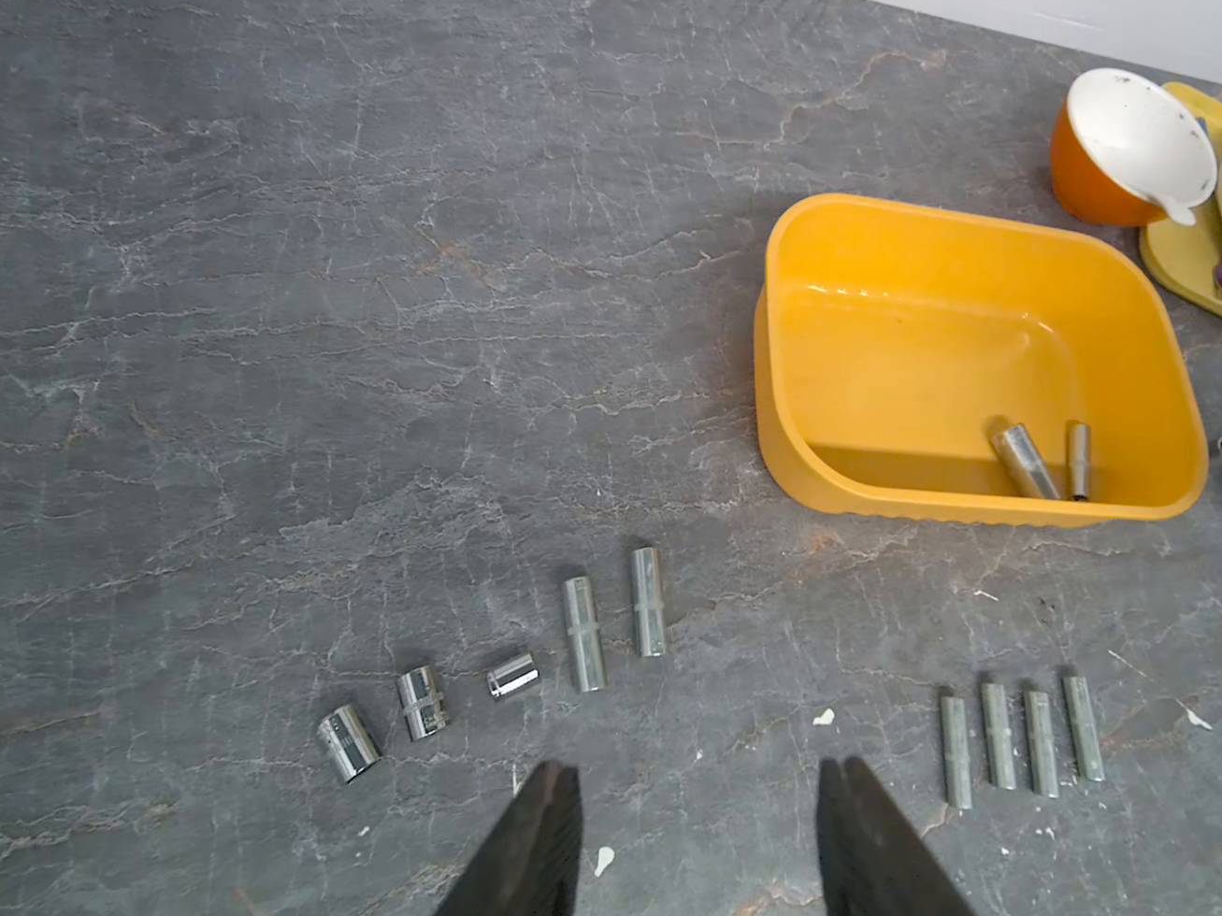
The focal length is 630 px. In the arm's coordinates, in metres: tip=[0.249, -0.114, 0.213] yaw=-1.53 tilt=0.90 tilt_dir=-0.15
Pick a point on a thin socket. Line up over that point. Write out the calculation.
Thin socket: at (582, 612)
Spot straight below the gripper: (590, 740)
Error right in the picture: about -0.008 m
Error up in the picture: about 0.051 m
Picture right, in the arm's axes = (cos(yaw), sin(yaw)) = (cos(-1.53), sin(-1.53)) = (0.041, -0.999)
Picture up, in the arm's axes = (-sin(yaw), cos(yaw)) = (0.999, 0.041)
Move = error right * picture right + error up * picture up = -0.008 * (0.041, -0.999) + 0.051 * (0.999, 0.041) = (0.051, 0.010) m
New position = tip + move = (0.249, -0.114) + (0.051, 0.010) = (0.300, -0.104) m
Length of the move = sqrt(0.051^2 + 0.010^2) = 0.052 m
Lined up already (within 0.02 m)? 0.052 >= 0.02, so no
